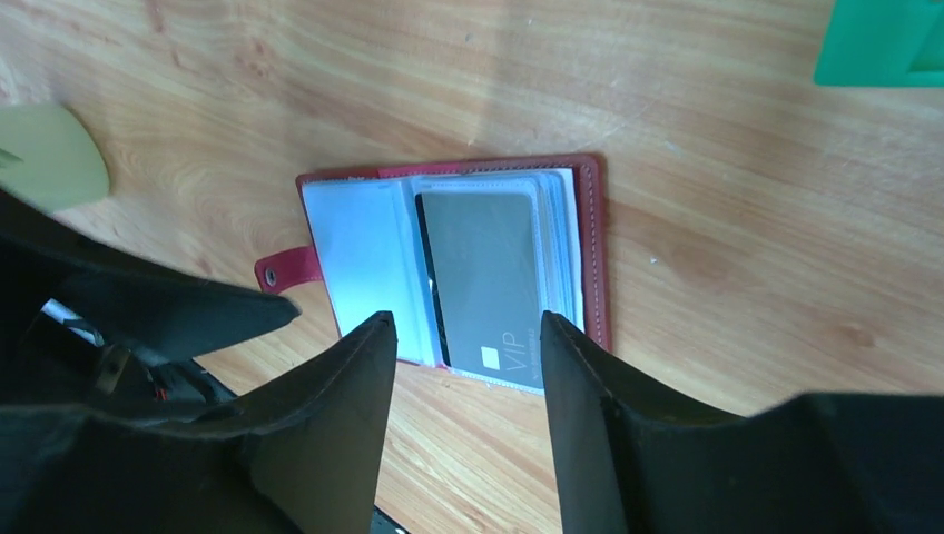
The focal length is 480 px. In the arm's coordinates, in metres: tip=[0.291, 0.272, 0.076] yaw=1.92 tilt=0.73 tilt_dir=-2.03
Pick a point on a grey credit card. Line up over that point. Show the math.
Grey credit card: pixel (477, 228)
Going straight down, the gripper lands at: (520, 269)
Gap right in the picture ≈ -0.019 m
Gap up in the picture ≈ 0.014 m
Picture right, in the arm's axes = (cos(yaw), sin(yaw)) = (cos(1.92), sin(1.92)) = (-0.342, 0.940)
Picture up, in the arm's axes = (-sin(yaw), cos(yaw)) = (-0.940, -0.342)
Move = gap right · picture right + gap up · picture up = -0.019 · (-0.342, 0.940) + 0.014 · (-0.940, -0.342) = (-0.007, -0.023) m
Goal = tip + move = (0.291, 0.272) + (-0.007, -0.023) = (0.284, 0.249) m
Distance to move = √((-0.007)² + (-0.023)²) = 0.024 m
Lined up before moving (within 0.02 m)? 0.024 ≥ 0.02, so no
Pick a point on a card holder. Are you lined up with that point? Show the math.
Card holder: pixel (375, 261)
Going straight down, the gripper lands at: (520, 269)
Gap right in the picture ≈ -0.077 m
Gap up in the picture ≈ -0.012 m
Picture right, in the arm's axes = (cos(yaw), sin(yaw)) = (cos(1.92), sin(1.92)) = (-0.342, 0.940)
Picture up, in the arm's axes = (-sin(yaw), cos(yaw)) = (-0.940, -0.342)
Move = gap right · picture right + gap up · picture up = -0.077 · (-0.342, 0.940) + (-0.012) · (-0.940, -0.342) = (0.038, -0.068) m
Goal = tip + move = (0.291, 0.272) + (0.038, -0.068) = (0.329, 0.204) m
Distance to move = √(0.038² + (-0.068)²) = 0.078 m
Lined up (within 0.02 m)? 0.078 ≥ 0.02, so no
